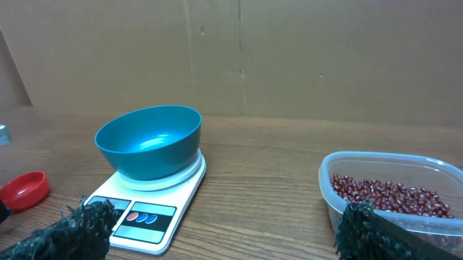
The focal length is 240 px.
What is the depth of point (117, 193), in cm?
35.6
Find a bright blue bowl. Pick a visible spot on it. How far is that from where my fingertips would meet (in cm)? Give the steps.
Where the fingertips would meet: pixel (229, 214), depth ≈ 9.5 cm
Bright blue bowl: pixel (147, 141), depth ≈ 45.0 cm
Ahead = object depth - fingertip depth = 45.0 - 9.5 = 35.5 cm
Right of the fingertips ≈ -15.8 cm
Down from the fingertips ≈ -1.0 cm
Distance = √(ahead² + right² + down²) = √(35.5² + (-15.8)² + (-1.0)²) = 38.9 cm
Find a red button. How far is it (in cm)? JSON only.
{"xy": [134, 215], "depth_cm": 31.8}
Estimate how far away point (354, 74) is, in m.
0.53
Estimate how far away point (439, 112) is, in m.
0.52
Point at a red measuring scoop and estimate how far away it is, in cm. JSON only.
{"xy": [23, 192], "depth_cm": 38.9}
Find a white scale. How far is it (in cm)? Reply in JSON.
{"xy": [153, 201], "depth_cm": 33.6}
